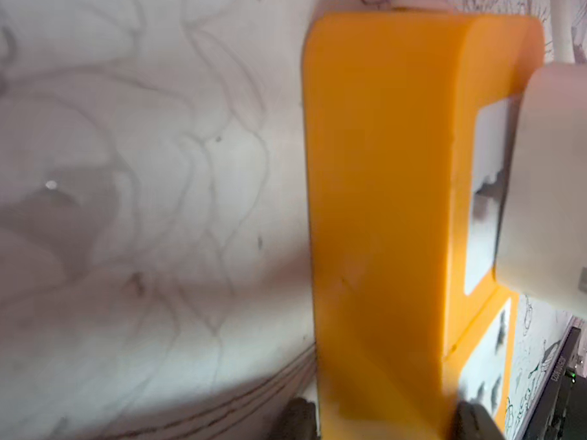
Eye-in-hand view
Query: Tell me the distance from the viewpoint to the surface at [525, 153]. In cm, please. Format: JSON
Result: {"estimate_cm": 7.5}
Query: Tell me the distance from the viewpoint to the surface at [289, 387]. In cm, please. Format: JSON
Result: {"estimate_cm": 9.4}
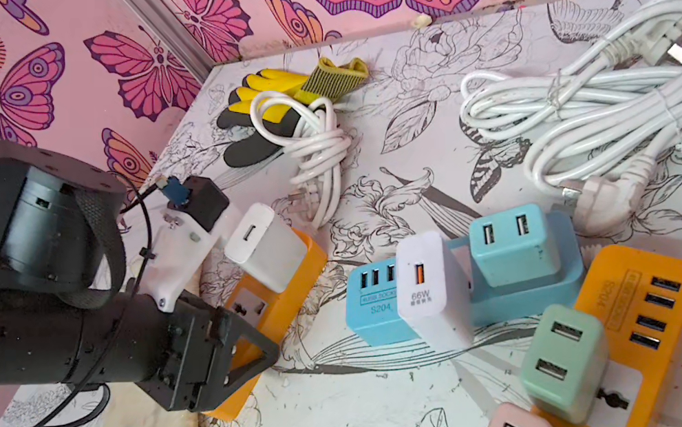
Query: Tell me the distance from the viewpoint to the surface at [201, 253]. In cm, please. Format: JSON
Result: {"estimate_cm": 32.6}
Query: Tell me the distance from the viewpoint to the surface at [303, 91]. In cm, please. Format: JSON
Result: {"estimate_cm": 51.9}
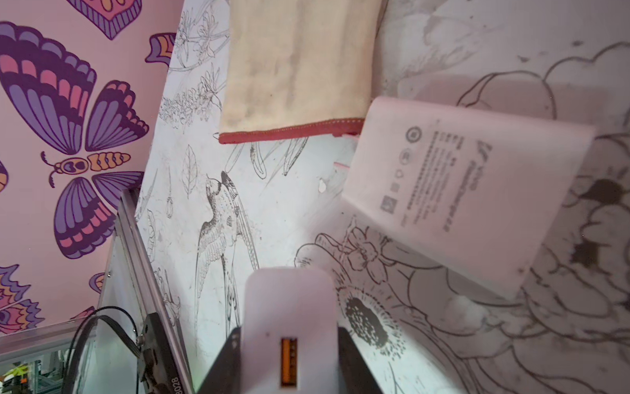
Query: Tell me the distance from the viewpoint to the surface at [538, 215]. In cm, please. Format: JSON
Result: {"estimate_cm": 7.3}
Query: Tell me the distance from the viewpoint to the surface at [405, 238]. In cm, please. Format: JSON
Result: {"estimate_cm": 9.3}
